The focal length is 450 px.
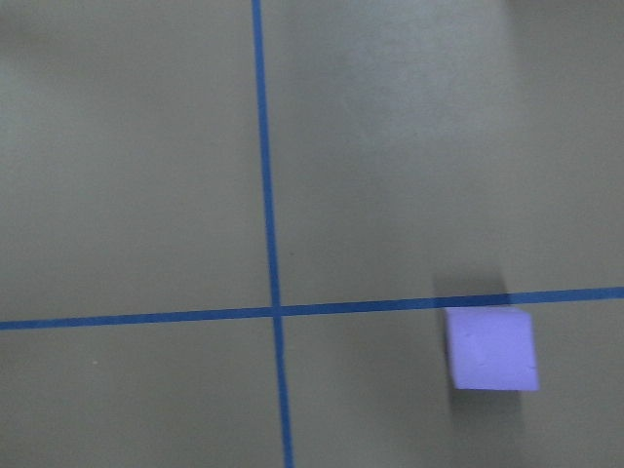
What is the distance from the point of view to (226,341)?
0.46 m

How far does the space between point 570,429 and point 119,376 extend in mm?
452

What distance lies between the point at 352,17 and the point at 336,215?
0.653 feet

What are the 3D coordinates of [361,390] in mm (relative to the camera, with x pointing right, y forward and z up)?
(48, 437, -154)

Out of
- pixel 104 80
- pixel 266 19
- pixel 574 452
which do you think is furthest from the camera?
pixel 104 80

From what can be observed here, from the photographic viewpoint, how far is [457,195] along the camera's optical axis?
0.43m

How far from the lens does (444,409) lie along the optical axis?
42.0cm

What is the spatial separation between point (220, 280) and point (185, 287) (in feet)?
0.13

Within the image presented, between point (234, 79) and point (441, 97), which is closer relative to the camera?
point (441, 97)

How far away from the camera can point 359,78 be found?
17.65 inches

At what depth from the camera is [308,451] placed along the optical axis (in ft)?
1.44

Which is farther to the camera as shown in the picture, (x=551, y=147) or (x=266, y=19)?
(x=266, y=19)

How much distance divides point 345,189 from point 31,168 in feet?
1.19

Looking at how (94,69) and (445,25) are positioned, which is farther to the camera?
(94,69)

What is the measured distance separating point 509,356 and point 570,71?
0.27m

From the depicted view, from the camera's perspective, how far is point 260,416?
1.479 ft

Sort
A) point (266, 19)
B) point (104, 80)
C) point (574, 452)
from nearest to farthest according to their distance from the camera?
point (574, 452) → point (266, 19) → point (104, 80)

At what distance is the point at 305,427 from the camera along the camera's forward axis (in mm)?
442

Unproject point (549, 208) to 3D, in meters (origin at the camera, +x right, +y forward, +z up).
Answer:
(0.217, 0.411, 0.022)

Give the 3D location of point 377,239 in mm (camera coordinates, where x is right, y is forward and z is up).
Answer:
(64, 442, -7)

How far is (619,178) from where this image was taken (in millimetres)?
399

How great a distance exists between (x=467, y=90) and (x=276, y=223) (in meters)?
0.23

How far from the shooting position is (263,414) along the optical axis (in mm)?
450
